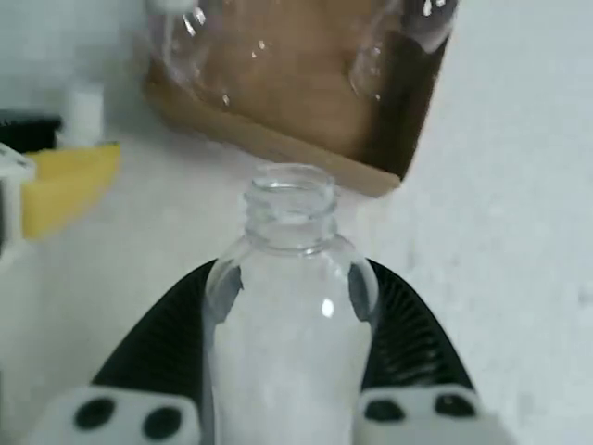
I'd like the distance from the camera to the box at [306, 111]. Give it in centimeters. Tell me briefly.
30.4 cm or so.
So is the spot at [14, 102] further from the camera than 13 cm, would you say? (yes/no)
yes
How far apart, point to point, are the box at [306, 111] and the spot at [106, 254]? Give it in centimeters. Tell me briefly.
It's about 16.8 cm.
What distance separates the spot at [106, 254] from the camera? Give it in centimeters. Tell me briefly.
27.5 cm, roughly.
